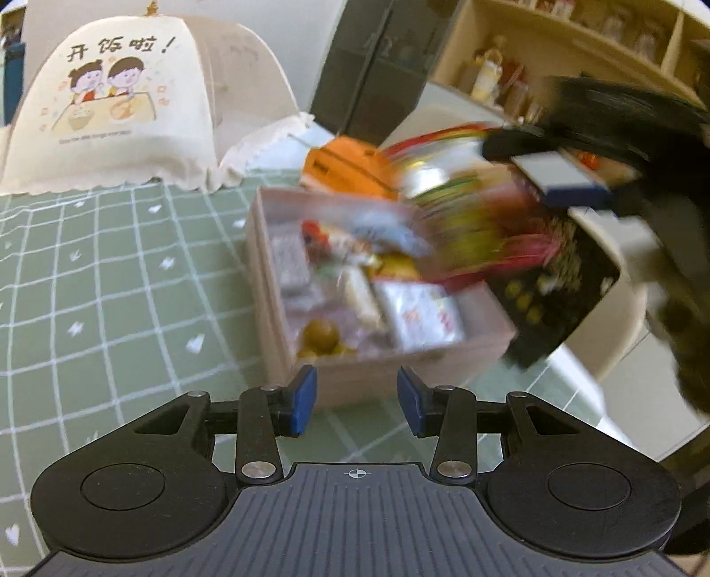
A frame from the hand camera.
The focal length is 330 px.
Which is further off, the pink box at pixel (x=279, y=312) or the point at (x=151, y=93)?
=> the point at (x=151, y=93)
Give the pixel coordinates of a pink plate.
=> pink plate not found
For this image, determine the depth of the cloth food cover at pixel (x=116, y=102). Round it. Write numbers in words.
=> thirty-one centimetres
